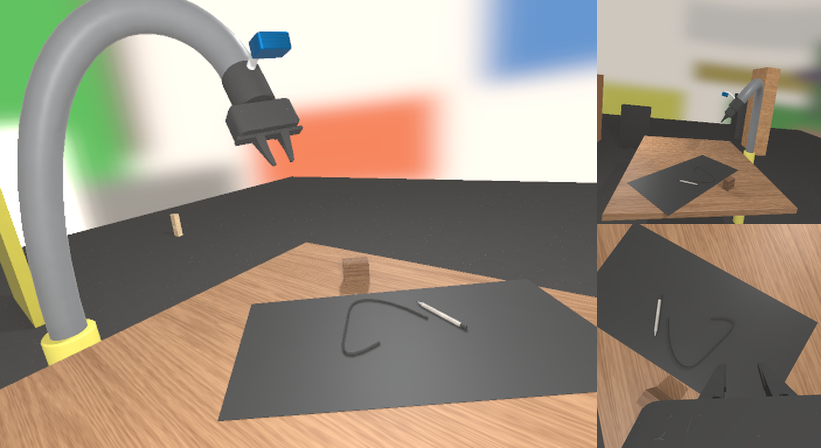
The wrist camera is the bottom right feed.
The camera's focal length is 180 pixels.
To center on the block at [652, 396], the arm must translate left.
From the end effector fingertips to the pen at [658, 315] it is 37.5 centimetres.
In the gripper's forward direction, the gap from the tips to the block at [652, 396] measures 17.7 centimetres.
